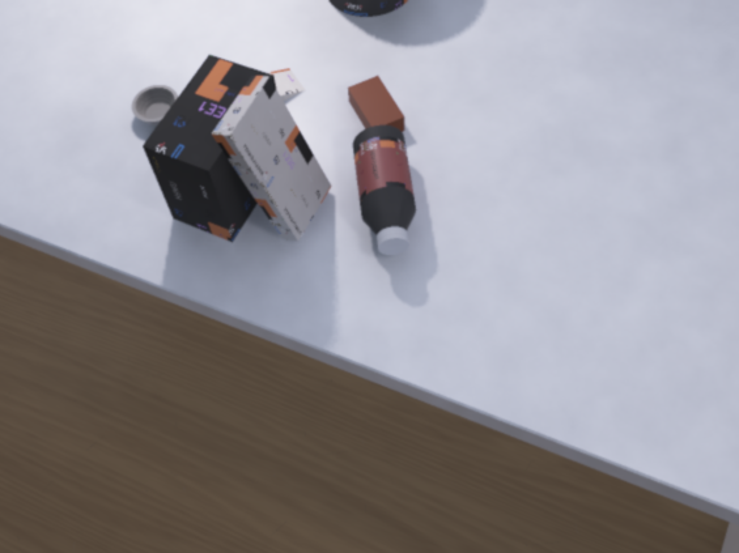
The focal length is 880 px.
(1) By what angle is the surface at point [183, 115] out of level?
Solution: 0°
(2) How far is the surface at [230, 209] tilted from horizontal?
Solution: 90°
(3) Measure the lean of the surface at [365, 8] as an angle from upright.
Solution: 8°
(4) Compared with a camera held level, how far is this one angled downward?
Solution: 59°
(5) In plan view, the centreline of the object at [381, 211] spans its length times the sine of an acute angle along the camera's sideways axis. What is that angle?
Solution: 2°
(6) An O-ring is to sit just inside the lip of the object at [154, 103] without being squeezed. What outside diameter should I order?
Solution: 1.8in
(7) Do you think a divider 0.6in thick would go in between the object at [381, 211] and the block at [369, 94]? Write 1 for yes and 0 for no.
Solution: 1
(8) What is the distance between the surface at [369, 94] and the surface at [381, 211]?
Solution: 6.8in
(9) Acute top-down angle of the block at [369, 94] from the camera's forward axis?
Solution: 21°
